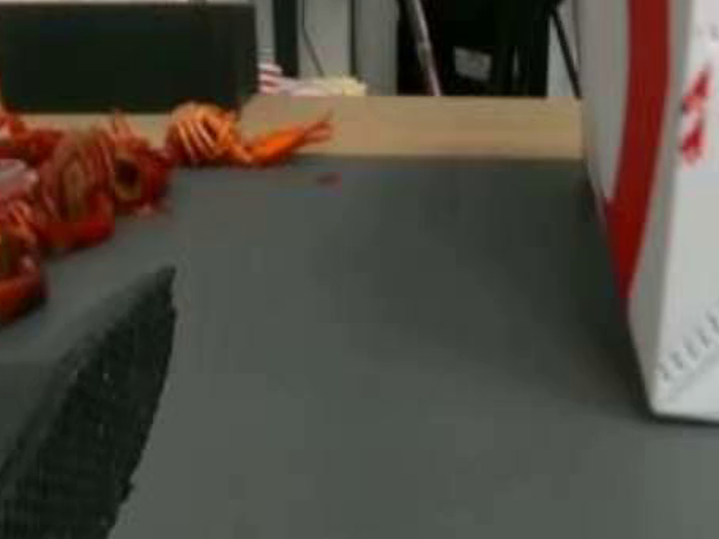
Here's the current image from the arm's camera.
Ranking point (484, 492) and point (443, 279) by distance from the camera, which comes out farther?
point (443, 279)

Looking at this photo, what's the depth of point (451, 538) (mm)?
209

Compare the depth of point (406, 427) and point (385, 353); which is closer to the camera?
point (406, 427)

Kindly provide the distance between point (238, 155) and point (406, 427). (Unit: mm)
334

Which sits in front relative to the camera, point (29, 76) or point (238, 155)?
point (238, 155)

